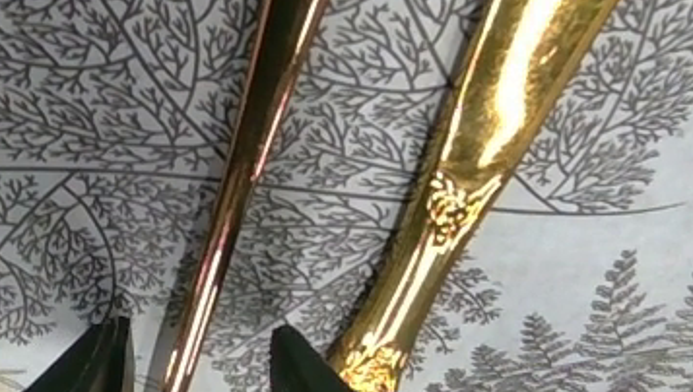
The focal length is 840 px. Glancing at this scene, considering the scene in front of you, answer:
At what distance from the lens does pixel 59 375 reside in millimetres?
108

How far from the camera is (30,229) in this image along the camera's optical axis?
124 millimetres

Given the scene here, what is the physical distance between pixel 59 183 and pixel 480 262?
0.244 ft

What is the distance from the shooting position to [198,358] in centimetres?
15.3

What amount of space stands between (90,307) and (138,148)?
0.121ft

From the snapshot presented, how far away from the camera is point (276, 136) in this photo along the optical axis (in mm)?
120

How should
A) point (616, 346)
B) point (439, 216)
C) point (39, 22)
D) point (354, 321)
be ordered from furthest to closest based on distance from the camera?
1. point (616, 346)
2. point (354, 321)
3. point (439, 216)
4. point (39, 22)

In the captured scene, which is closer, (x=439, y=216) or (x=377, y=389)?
(x=439, y=216)

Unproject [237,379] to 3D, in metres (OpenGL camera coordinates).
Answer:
(-0.022, -0.036, -0.162)

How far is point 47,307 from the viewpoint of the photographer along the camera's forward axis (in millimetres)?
137

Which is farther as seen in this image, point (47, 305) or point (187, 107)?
point (47, 305)

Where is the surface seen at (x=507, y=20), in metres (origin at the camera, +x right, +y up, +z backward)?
(0.020, 0.023, -0.113)

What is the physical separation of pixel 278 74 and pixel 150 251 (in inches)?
1.55

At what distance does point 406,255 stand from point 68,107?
6.1 centimetres

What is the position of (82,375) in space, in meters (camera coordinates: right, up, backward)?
(-0.036, -0.024, -0.108)

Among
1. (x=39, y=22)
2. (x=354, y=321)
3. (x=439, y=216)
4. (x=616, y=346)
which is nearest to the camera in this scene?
(x=39, y=22)

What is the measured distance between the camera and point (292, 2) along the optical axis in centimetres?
10.5

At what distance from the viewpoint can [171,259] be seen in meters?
0.135

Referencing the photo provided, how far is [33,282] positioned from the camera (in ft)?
0.434

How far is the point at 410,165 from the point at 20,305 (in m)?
0.069

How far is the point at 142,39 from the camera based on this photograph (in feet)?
0.346

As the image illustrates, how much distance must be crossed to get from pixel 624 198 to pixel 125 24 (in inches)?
3.48

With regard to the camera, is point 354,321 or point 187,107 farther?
point 354,321
